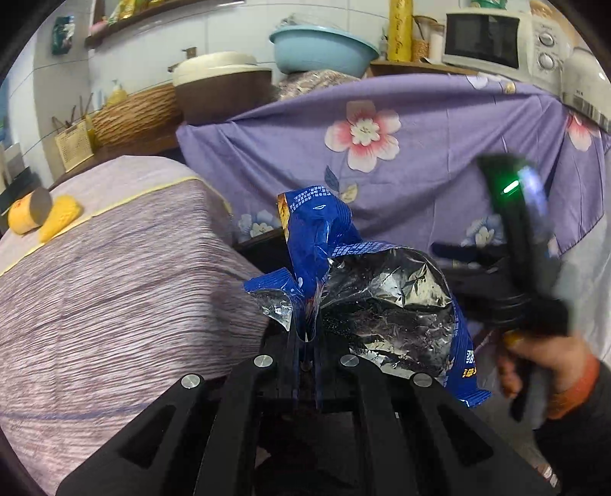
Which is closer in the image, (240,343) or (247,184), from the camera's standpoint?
(240,343)

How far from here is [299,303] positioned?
105mm

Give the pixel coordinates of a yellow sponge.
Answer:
(61, 213)

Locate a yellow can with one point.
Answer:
(28,211)

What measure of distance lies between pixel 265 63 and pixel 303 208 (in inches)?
37.93

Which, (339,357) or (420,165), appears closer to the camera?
(339,357)

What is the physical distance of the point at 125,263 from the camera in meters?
0.15

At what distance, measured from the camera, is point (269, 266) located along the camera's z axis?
1.514 ft

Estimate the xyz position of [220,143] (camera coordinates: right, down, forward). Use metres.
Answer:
(-0.199, -0.262, 0.476)

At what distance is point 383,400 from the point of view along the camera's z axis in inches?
2.22

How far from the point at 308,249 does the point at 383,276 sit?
0.127 feet

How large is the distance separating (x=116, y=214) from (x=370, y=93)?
17.70 inches

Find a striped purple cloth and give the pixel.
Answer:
(95, 285)

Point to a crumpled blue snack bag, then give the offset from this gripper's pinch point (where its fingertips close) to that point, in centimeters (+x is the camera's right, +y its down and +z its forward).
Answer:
(367, 290), offset (2.7, -2.0, -3.1)

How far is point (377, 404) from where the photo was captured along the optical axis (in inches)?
2.17

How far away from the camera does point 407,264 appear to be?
100 mm

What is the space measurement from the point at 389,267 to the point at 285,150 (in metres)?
0.45

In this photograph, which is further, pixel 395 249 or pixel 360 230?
pixel 360 230

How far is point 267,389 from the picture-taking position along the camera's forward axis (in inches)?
2.67

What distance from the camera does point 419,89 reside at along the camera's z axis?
12.12 inches

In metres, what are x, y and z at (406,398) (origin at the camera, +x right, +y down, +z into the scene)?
(0.033, 0.047, 0.062)
